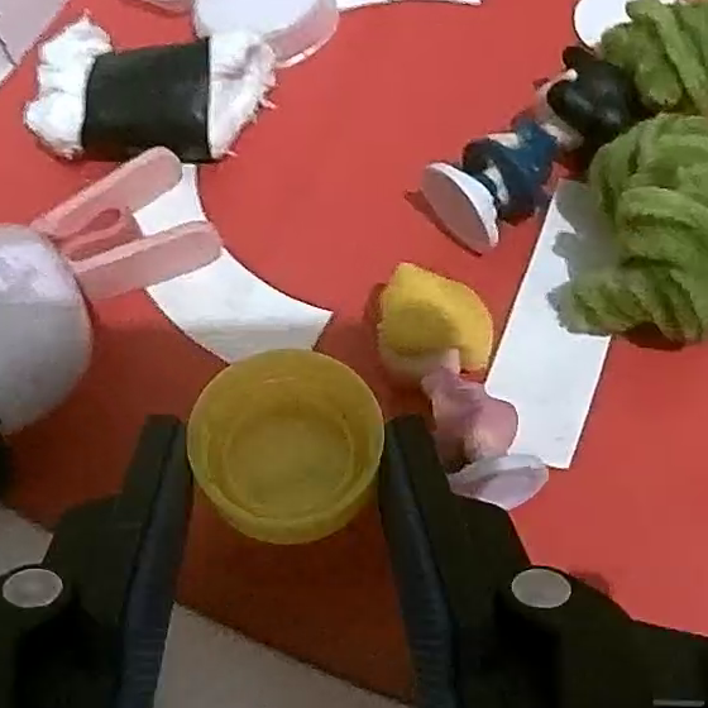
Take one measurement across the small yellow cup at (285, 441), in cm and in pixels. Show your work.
Actual size ≈ 3.1 cm
Opposite edges: (285, 349), (285, 543)
Size in pixels = 543 − 349 = 194 px
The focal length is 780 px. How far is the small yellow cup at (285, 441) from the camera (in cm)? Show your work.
Distance from the camera = focal length × actual size / size in pixels = 780 × 3.1 / 194 = 12.5 cm
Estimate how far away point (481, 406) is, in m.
0.124
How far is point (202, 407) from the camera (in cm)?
12.0
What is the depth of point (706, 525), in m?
0.111
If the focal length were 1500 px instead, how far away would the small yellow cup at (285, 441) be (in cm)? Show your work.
Distance from the camera = focal length × actual size / size in pixels = 1500 × 3.1 / 194 = 24.0 cm
